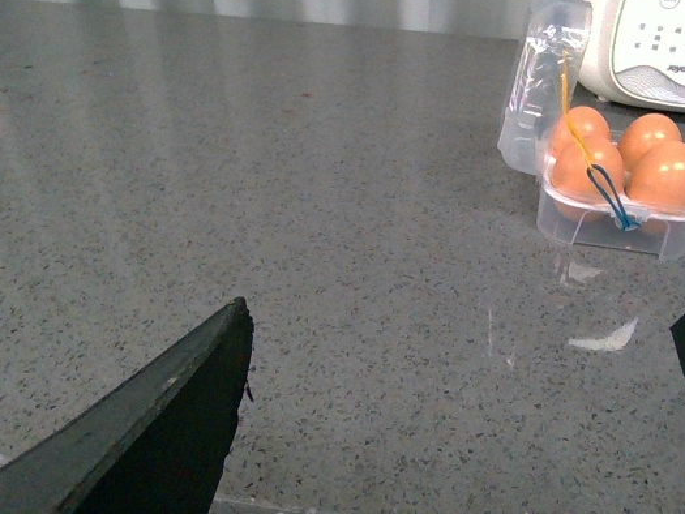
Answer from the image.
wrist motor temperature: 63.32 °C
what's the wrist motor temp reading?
63.32 °C

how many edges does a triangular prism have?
9 edges

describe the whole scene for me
A speckled grey surface fills most of the view, with a clear plastic container of brown eggs at the upper right and part of a white device with small buttons behind it. Dark gripper parts show at the lower left and right edge. The rest of the surface is mostly bare, apart from a few light reflections.

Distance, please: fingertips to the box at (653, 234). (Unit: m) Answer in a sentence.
The straight-line distance between the gripper tips and the box at (653, 234) is 0.245 m.

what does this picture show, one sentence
A wrist-camera view of a speckled grey surface with a clear container of brown eggs and part of a white device at the upper right.

